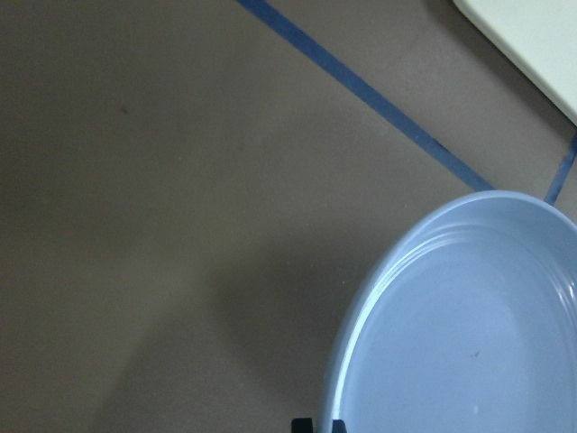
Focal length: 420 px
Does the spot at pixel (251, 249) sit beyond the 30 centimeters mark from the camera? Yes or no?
no

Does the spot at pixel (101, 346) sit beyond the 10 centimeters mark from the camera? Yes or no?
yes

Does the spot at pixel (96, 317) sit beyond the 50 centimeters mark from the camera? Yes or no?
no

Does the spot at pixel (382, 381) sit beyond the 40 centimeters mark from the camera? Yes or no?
no

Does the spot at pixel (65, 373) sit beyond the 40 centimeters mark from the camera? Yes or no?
no

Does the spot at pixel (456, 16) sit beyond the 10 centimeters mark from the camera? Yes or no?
yes

